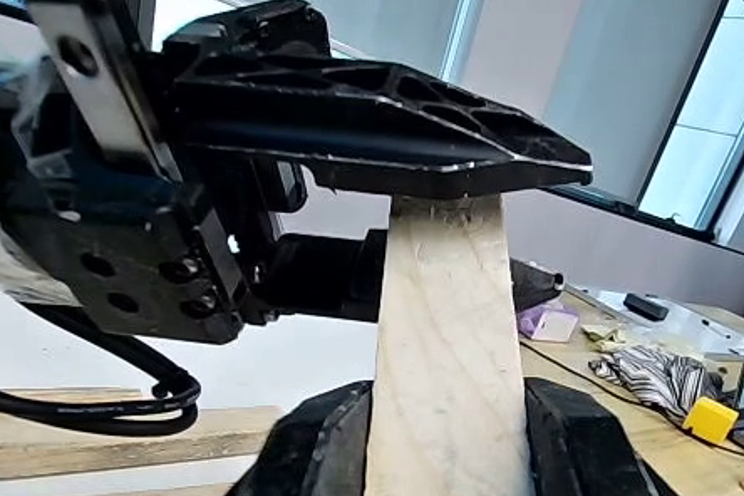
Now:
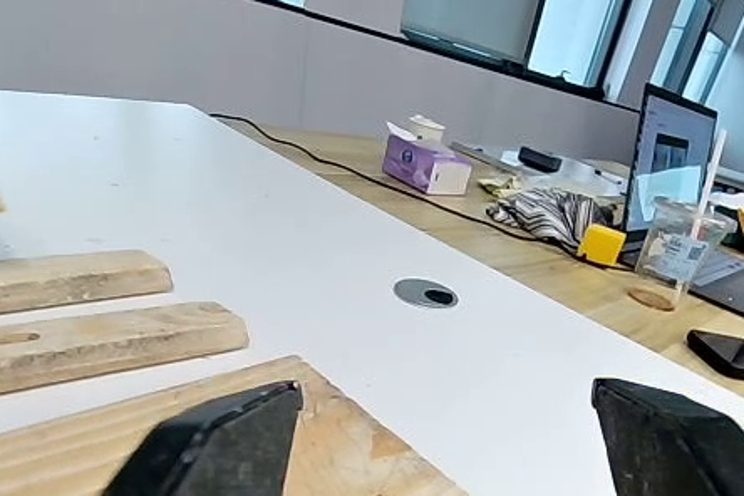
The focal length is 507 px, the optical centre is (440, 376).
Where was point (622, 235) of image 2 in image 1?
[734, 414]
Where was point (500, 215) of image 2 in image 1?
[602, 370]
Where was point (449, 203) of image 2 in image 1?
[552, 351]
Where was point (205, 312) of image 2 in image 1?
hidden
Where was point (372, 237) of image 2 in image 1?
hidden
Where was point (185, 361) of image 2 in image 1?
out of view
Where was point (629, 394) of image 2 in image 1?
on the gripper
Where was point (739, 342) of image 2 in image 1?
out of view
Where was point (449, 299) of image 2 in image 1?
hidden
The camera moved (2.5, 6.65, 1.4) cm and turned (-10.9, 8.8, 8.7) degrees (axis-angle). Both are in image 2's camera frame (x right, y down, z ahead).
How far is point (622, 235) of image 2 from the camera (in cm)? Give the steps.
Match in image 1: (734, 414)
Lens distortion: small
With the camera's turn undone = (734, 414) rotated by (10.9, -8.8, -8.7) degrees = (636, 281)
Disparity in y = 281 − 235 = 46 px
Pixels from centre = 281 − 376 = -95 px
Depth = (focal length × move down − pixels from centre × move ahead) ÷ disparity = (507 × 6.65 − (-95) × 1.4) ÷ 46 = (3371.55 − (-133)) ÷ 46 = 3504.55 ÷ 46 = 76.2 cm
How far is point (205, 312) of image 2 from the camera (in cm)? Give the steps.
Match in image 1: hidden, so can't triangulate
Depth ≈ 32.1 cm
